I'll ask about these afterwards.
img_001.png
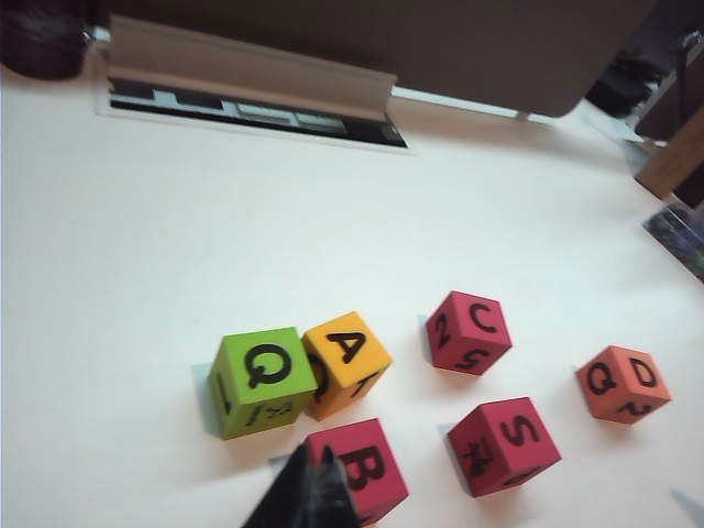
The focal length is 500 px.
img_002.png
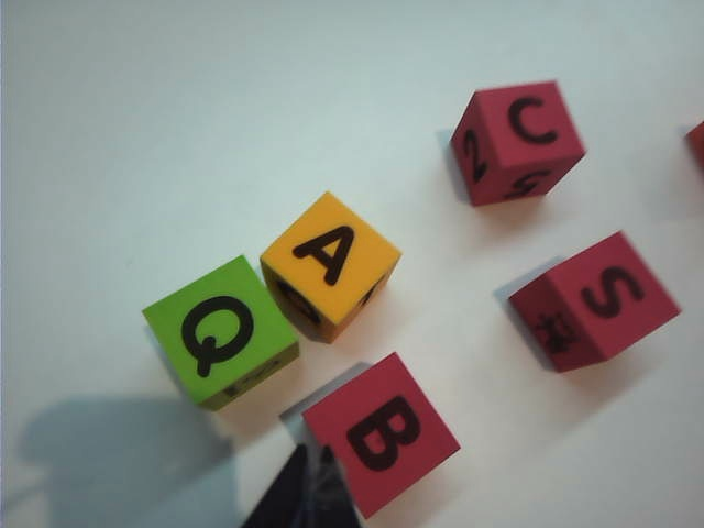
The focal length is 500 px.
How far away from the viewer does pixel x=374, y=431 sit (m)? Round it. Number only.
0.22
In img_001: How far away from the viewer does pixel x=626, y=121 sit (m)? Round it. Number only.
1.19
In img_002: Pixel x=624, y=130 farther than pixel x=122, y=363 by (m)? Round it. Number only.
0.08
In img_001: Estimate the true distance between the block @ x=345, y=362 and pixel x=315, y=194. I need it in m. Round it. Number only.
0.25
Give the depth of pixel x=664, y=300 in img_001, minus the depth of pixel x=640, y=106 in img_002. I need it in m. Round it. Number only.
0.32
